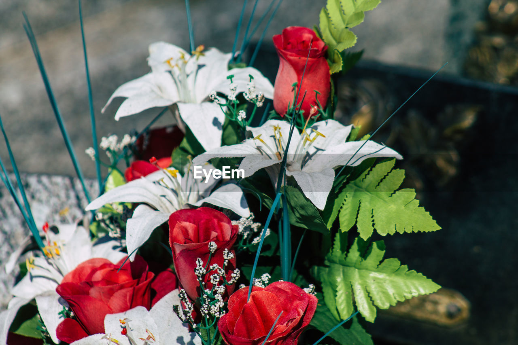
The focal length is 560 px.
<question>How wide is the baby's breath sprig located at (234,104) where the fingers would close on it, in cm? Reply in plain English.</question>
<answer>4 cm, roughly.</answer>
<question>What width must the gripper clear to close on the green leaf located at (367,279), in cm? Reply in plain English.</question>
<answer>That'd be about 5 cm.</answer>
<question>Compute the real length of the white lily flower located at (301,154). (Unit: cm) Reply in plain English.</question>
<answer>Best guess, 14 cm.</answer>
